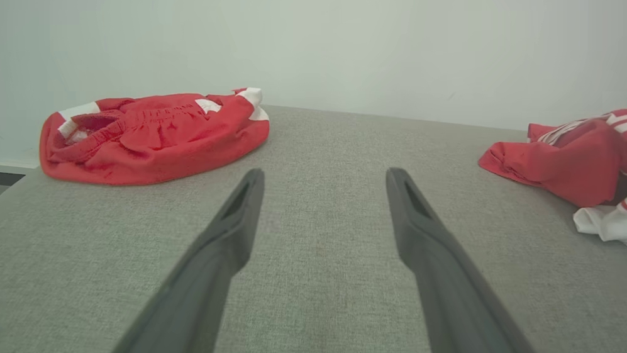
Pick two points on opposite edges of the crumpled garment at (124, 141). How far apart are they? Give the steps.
True span: about 24.3 cm
Edges: (39, 148), (268, 130)
Apparent span = sqrt((268 - 39)^2 + (148 - 130)^2) = 230 px
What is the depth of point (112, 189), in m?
0.28
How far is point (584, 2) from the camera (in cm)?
54.5
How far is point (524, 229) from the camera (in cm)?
27.2
